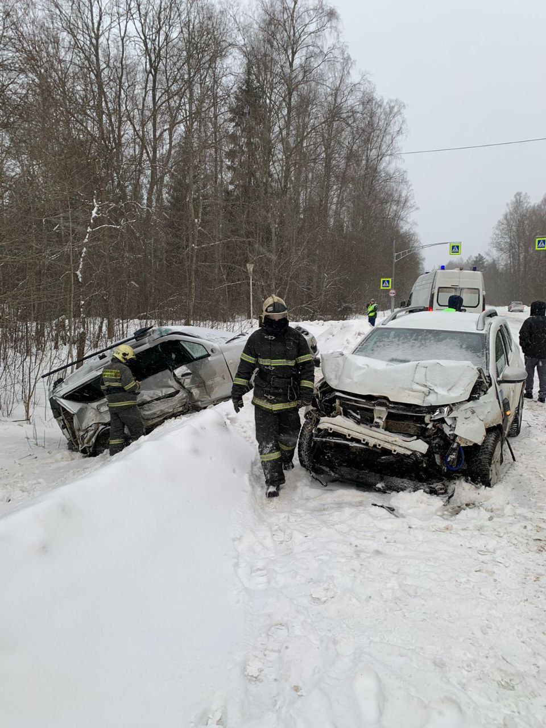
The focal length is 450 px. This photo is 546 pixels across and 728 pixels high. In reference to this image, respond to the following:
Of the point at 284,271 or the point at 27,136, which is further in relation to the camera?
the point at 284,271

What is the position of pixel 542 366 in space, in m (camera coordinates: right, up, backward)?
(4.91, -0.05, -8.17)

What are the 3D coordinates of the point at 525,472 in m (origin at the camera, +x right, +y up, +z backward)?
(2.66, -1.14, -4.72)

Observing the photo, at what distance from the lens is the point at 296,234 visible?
23.0 m

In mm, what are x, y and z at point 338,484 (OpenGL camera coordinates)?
(652, -1210, -4492)

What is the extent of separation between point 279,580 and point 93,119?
15999 millimetres

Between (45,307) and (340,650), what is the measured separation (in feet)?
30.2

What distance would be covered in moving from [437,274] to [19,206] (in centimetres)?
1235

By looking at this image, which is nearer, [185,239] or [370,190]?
[185,239]

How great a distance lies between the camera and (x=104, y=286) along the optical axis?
11570mm

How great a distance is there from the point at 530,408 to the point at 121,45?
838 inches

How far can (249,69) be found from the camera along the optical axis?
22.8 meters

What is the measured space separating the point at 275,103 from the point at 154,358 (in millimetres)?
20991

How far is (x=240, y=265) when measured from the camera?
22.4m

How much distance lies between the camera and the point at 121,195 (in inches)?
592

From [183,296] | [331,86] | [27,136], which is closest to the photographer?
[27,136]

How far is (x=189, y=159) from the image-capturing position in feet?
58.5

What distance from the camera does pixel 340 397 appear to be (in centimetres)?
439

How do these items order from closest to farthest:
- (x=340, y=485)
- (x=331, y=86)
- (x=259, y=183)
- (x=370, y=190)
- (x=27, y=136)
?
1. (x=340, y=485)
2. (x=27, y=136)
3. (x=259, y=183)
4. (x=331, y=86)
5. (x=370, y=190)

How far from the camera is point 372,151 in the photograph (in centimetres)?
3756

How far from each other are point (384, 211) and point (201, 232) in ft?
82.1

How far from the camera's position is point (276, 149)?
22.9m

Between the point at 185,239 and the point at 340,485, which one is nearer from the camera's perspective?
the point at 340,485
